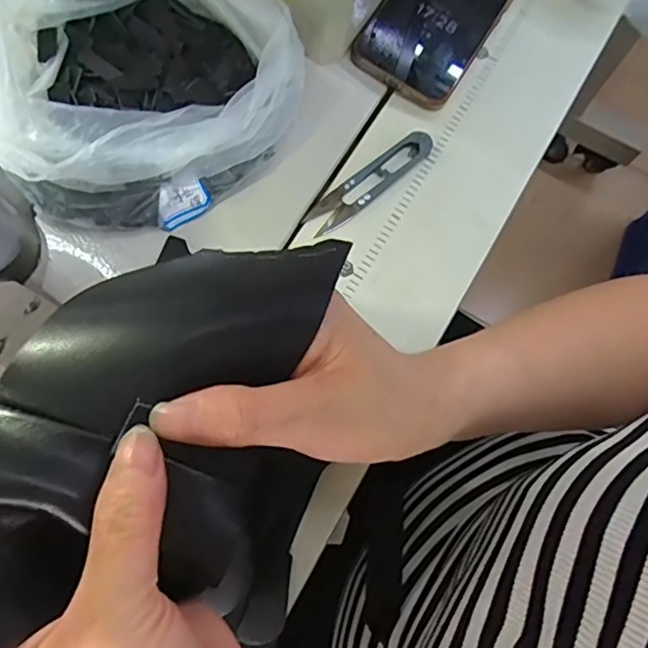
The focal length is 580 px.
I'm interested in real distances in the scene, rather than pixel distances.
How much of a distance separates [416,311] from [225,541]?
0.20 m

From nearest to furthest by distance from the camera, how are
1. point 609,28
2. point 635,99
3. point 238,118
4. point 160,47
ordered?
point 238,118
point 160,47
point 609,28
point 635,99

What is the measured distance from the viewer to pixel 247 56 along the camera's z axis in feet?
1.19

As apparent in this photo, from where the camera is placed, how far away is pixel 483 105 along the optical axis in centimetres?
40.7

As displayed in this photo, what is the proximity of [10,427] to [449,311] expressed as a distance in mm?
257

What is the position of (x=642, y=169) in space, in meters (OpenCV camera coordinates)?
(0.697, -0.338, 1.272)

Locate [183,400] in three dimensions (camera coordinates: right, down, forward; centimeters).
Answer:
(-4.9, 2.7, 20.1)

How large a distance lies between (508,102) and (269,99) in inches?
7.12

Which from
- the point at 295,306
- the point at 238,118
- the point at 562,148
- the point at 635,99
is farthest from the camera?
the point at 562,148

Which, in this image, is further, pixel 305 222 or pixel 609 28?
pixel 609 28

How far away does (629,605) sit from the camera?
189mm

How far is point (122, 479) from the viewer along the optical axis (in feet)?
0.61

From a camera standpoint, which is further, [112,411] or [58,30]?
[58,30]

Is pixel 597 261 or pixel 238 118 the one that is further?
pixel 597 261

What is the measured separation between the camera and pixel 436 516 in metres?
0.40

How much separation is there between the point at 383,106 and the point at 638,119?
1.00m

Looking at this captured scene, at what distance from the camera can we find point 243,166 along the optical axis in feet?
1.16

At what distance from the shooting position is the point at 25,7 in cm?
32.6

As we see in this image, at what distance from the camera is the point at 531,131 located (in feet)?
1.33

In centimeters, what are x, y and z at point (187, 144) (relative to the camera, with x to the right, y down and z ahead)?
(-7.4, -9.7, 31.3)

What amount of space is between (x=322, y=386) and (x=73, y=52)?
0.885 feet

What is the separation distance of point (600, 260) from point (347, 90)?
43.31 inches

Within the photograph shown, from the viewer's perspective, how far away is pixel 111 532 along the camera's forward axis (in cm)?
17.7
